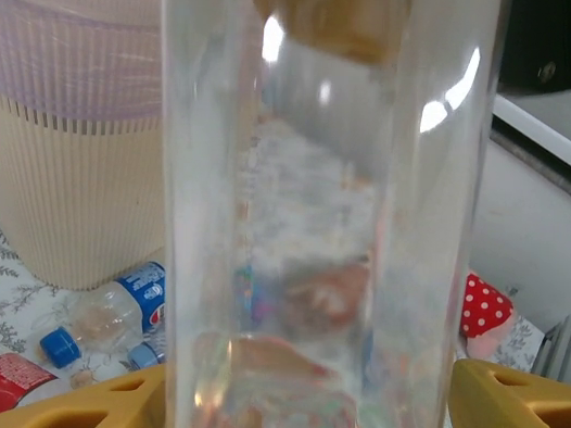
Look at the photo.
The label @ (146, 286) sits 0.329 m from the gripper's fingertips.
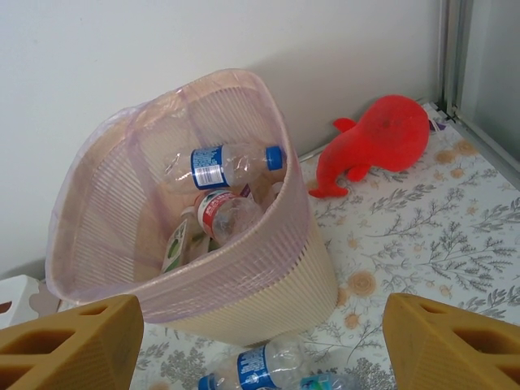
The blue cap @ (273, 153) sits 0.327 m from the gripper's fingertips.
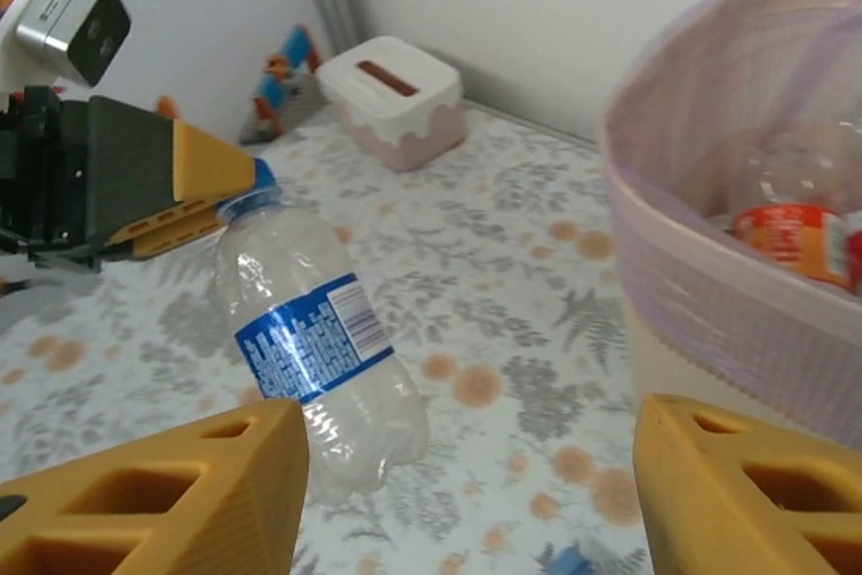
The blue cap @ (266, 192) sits 0.228 m from the gripper's fingertips.
